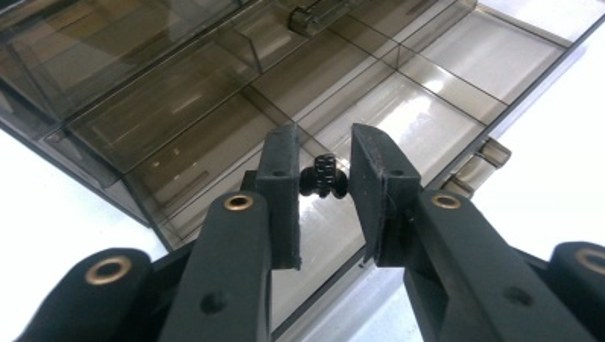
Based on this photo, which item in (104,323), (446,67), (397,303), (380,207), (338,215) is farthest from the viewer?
(446,67)

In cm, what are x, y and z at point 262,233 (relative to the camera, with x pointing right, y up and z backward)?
(-0.8, -1.3, -6.9)

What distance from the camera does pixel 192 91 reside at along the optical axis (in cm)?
12.9

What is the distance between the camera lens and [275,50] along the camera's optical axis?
144 millimetres

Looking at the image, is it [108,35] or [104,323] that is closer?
[104,323]

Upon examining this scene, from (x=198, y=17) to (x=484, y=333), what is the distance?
119mm

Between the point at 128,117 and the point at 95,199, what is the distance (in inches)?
3.14

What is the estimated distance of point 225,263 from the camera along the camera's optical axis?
0.061 meters

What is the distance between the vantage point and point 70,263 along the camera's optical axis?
0.154 m

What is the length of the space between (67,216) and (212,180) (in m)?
0.077

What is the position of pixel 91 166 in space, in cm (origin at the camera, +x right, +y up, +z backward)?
(-7.4, 0.2, -11.7)

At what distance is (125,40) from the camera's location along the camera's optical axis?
0.341 feet

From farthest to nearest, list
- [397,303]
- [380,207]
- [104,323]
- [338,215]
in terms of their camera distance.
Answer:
[338,215] → [397,303] → [380,207] → [104,323]

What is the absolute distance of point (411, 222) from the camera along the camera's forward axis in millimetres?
82

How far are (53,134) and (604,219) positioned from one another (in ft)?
0.664

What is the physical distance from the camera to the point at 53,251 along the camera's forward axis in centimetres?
15.9

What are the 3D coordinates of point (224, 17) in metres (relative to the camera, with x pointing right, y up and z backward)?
(-0.028, 0.055, -0.118)

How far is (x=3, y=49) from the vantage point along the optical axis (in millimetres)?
86

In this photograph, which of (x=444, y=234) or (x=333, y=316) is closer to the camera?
(x=444, y=234)

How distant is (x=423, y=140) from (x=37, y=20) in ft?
0.494

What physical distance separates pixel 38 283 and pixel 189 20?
0.450ft

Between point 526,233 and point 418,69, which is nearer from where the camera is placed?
point 526,233

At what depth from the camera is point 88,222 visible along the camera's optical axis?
165 millimetres
